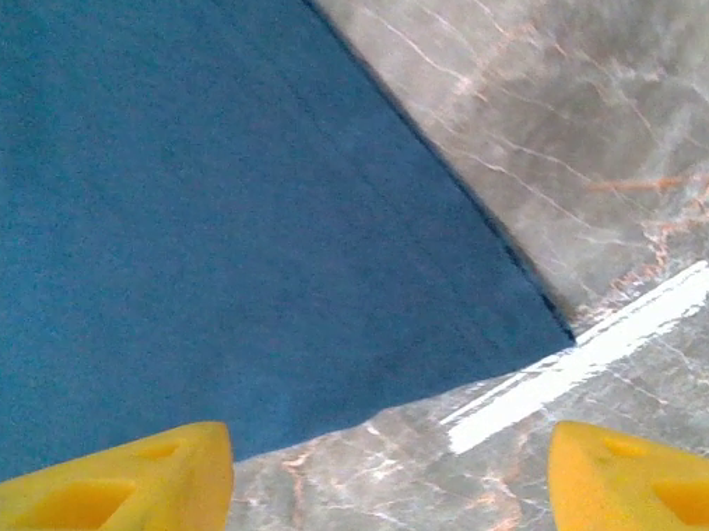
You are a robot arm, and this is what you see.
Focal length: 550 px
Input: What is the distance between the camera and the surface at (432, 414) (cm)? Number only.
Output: 18
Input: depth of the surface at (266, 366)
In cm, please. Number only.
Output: 20
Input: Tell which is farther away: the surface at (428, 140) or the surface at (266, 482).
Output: surface at (266, 482)
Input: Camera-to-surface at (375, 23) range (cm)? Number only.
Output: 14
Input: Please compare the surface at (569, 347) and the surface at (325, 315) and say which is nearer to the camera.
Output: surface at (569, 347)
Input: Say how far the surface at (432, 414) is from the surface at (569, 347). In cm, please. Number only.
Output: 5
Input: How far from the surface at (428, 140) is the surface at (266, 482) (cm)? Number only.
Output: 16
